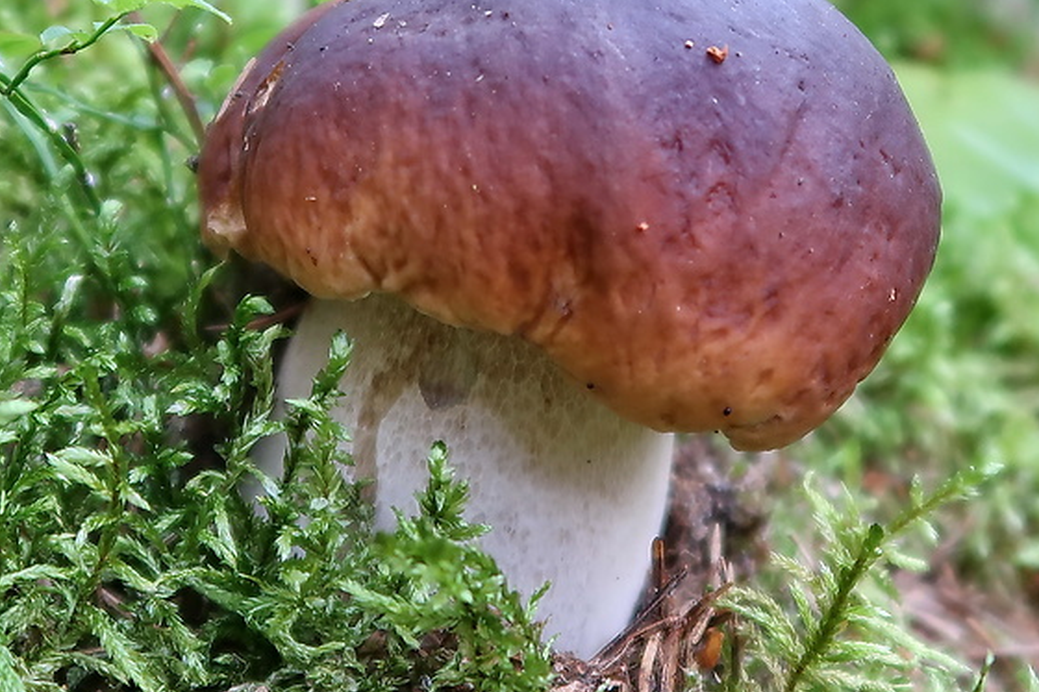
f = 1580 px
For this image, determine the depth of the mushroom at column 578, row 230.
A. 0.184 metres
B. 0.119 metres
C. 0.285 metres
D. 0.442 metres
A.

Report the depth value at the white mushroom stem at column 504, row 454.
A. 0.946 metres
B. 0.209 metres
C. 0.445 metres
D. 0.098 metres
B.

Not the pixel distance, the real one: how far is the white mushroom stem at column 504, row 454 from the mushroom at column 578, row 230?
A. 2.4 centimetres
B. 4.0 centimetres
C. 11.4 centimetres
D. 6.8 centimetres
B.

